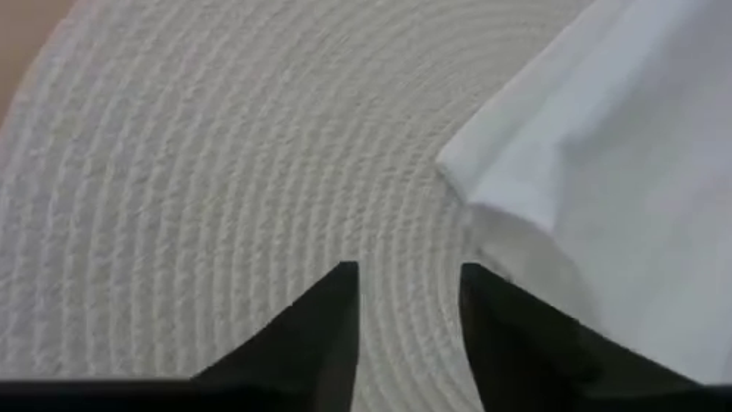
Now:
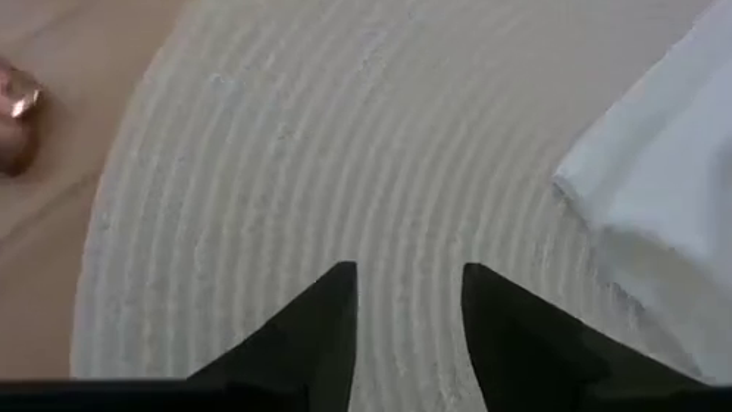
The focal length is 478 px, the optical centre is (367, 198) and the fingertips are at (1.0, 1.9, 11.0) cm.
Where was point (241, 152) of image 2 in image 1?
[137, 135]
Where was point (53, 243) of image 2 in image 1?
out of view
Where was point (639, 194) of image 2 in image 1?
[507, 176]
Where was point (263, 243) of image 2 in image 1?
[161, 220]
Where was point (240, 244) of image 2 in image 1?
[137, 223]
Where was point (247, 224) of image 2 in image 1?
[145, 202]
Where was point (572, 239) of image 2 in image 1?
[451, 217]
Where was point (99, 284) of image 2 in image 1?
out of view
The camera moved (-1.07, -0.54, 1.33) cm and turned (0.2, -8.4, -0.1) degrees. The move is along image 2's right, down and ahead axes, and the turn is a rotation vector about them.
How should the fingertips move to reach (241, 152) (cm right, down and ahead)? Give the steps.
In image 1: (137, 135)
Lens distortion: small, but the parallax is too slight for a reliable depth
Depth ~ 13.5 cm
Right of the camera = (x - centre x) * depth / focal length = (241 - 367) * 13.5 / 478 = -3.6 cm
Down from the camera = (y - centre y) * depth / focal length = (152 - 198) * 13.5 / 478 = -1.3 cm
From the fingertips = (right, down, depth) - fingertips = (-3.6, -1.3, 13.5) - (1.0, 1.9, 11.0) = (-4.6, -3.2, 2.5) cm
Between the fingers? no
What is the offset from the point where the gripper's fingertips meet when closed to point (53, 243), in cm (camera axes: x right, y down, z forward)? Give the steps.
In image 1: out of view, so can't triangulate
Depth ~ 12.4 cm
Right of the camera = (x - centre x) * depth / focal length = (53 - 367) * 12.4 / 478 = -8.1 cm
Down from the camera = (y - centre y) * depth / focal length = (243 - 198) * 12.4 / 478 = 1.2 cm
From the fingertips = (right, down, depth) - fingertips = (-8.1, 1.2, 12.4) - (1.0, 1.9, 11.0) = (-9.1, -0.7, 1.4) cm
Between the fingers? no
